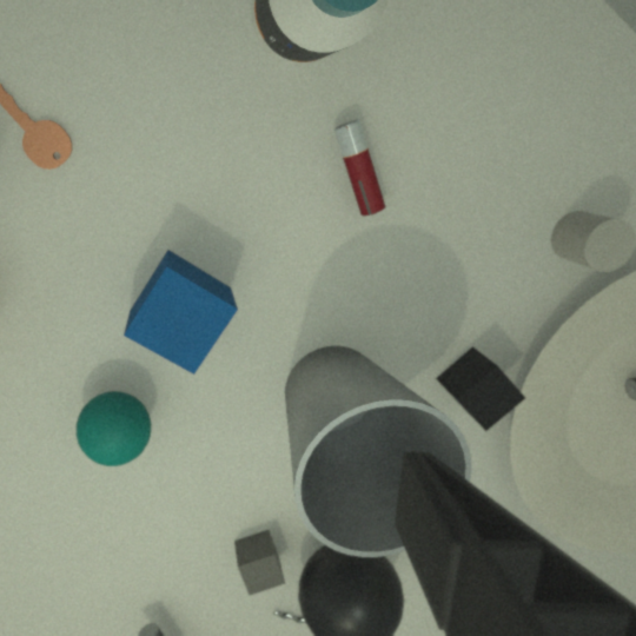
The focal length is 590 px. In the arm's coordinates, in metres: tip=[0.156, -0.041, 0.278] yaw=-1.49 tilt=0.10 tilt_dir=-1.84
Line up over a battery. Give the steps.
Battery: pixel (359, 167)
Spot straight below the gripper: (173, 232)
Error right in the picture ≈ 0.099 m
Error up in the picture ≈ 0.039 m
Picture right, in the arm's axes = (cos(yaw), sin(yaw)) = (cos(-1.49), sin(-1.49)) = (0.081, -0.997)
Picture up, in the arm's axes = (-sin(yaw), cos(yaw)) = (0.997, 0.081)
Move = error right × picture right + error up × picture up = 0.099 × (0.081, -0.997) + 0.039 × (0.997, 0.081) = (0.047, -0.096) m
Goal = tip + move = (0.156, -0.041) + (0.047, -0.096) = (0.203, -0.137) m
Length of the move = √(0.047² + (-0.096)²) = 0.107 m
Already lined up (within 0.02 m)? 0.107 ≥ 0.02, so no
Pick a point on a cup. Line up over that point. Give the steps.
Cup: pixel (358, 448)
Spot straight below the gripper: (173, 232)
Error right in the picture ≈ 0.112 m
Error up in the picture ≈ -0.124 m
Picture right, in the arm's axes = (cos(yaw), sin(yaw)) = (cos(-1.49), sin(-1.49)) = (0.081, -0.997)
Picture up, in the arm's axes = (-sin(yaw), cos(yaw)) = (0.997, 0.081)
Move = error right × picture right + error up × picture up = 0.112 × (0.081, -0.997) + (-0.124) × (0.997, 0.081) = (-0.115, -0.122) m
Goal = tip + move = (0.156, -0.041) + (-0.115, -0.122) = (0.041, -0.163) m
Length of the move = √((-0.115)² + (-0.122)²) = 0.168 m
Already lined up (within 0.02 m)? 0.168 ≥ 0.02, so no
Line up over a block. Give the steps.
Block: pixel (180, 312)
Spot straight below the gripper: (173, 232)
Error right in the picture ≈ 0.004 m
Error up in the picture ≈ -0.033 m
Picture right, in the arm's axes = (cos(yaw), sin(yaw)) = (cos(-1.49), sin(-1.49)) = (0.081, -0.997)
Picture up, in the arm's axes = (-sin(yaw), cos(yaw)) = (0.997, 0.081)
Move = error right × picture right + error up × picture up = 0.004 × (0.081, -0.997) + (-0.033) × (0.997, 0.081) = (-0.033, -0.007) m
Goal = tip + move = (0.156, -0.041) + (-0.033, -0.007) = (0.123, -0.048) m
Length of the move = √((-0.033)² + (-0.007)²) = 0.034 m
Already lined up (within 0.02 m)? 0.034 ≥ 0.02, so no
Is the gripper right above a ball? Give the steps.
Ball: pixel (113, 429)
Spot straight below the gripper: (173, 232)
Error right in the picture ≈ -0.031 m
Error up in the picture ≈ -0.101 m
Picture right, in the arm's axes = (cos(yaw), sin(yaw)) = (cos(-1.49), sin(-1.49)) = (0.081, -0.997)
Picture up, in the arm's axes = (-sin(yaw), cos(yaw)) = (0.997, 0.081)
Move = error right × picture right + error up × picture up = -0.031 × (0.081, -0.997) + (-0.101) × (0.997, 0.081) = (-0.103, 0.023) m
Goal = tip + move = (0.156, -0.041) + (-0.103, 0.023) = (0.053, -0.018) m
Length of the move = √((-0.103)² + 0.023²) = 0.106 m
Lined up (within 0.02 m)? 0.106 ≥ 0.02, so no
